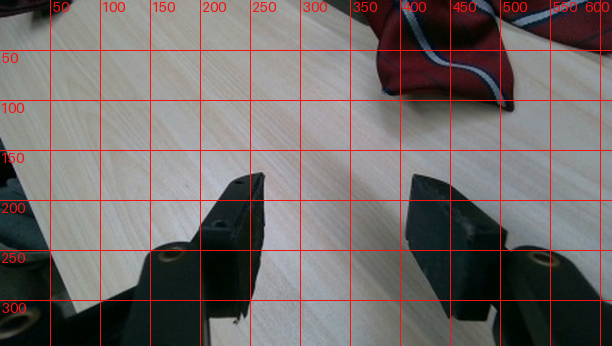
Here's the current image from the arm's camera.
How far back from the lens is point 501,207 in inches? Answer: 5.2
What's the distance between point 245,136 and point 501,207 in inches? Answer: 5.1
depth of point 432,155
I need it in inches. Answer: 5.8
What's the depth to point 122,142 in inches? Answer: 8.0
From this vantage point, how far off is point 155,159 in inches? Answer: 7.6
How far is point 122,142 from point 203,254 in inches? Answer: 6.7
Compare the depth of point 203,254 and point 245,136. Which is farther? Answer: point 245,136
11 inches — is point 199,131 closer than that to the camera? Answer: Yes.
